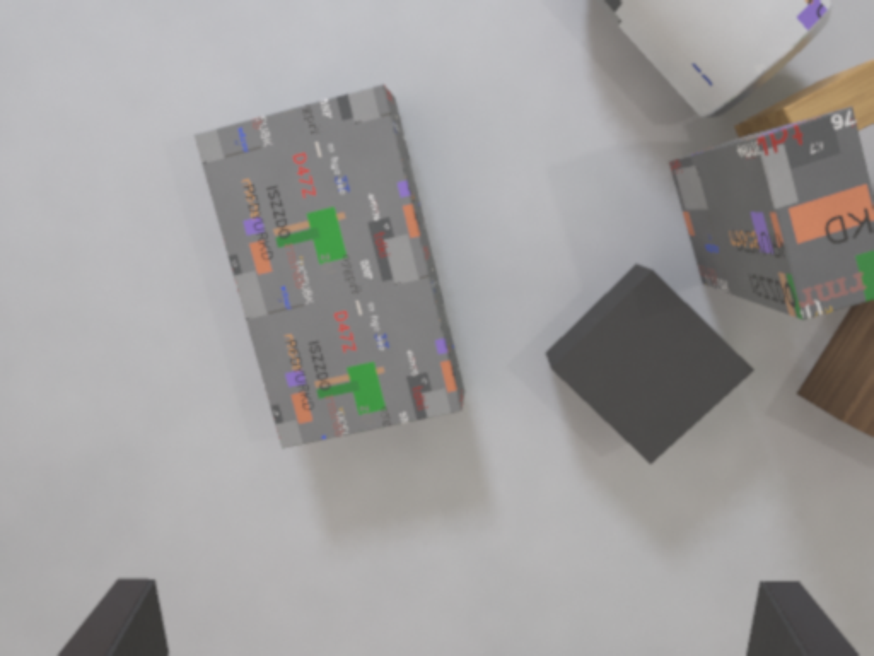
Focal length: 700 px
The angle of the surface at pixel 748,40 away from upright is 72 degrees.
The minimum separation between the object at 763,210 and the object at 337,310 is 143 mm.
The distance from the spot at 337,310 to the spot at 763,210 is 214 mm.
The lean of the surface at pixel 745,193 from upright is 0 degrees.
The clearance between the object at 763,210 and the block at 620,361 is 18 mm.
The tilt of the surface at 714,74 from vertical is 40 degrees.
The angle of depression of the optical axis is 79 degrees.
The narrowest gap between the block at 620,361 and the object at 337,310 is 52 mm.
